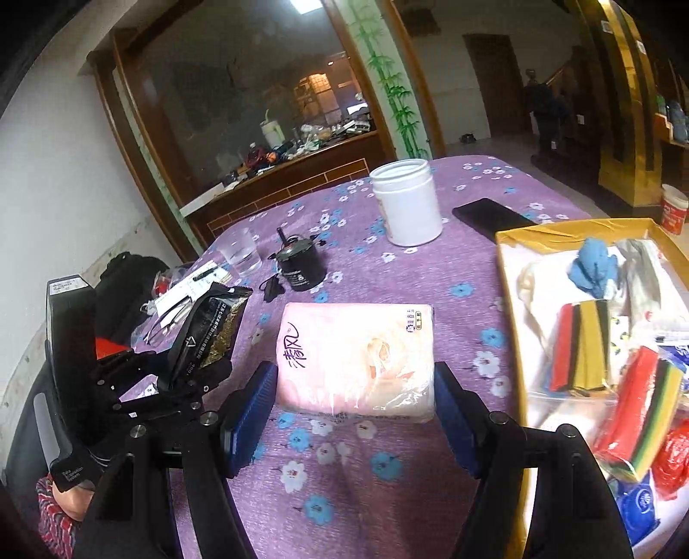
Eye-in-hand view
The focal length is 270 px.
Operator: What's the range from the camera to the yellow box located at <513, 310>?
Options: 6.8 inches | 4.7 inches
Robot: 6.8 inches
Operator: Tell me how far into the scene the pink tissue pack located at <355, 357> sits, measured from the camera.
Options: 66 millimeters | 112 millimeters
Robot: 112 millimeters
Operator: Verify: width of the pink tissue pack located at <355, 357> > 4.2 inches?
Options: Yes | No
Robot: No
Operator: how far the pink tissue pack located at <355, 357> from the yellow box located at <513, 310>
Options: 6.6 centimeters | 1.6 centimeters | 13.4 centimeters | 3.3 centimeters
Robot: 13.4 centimeters
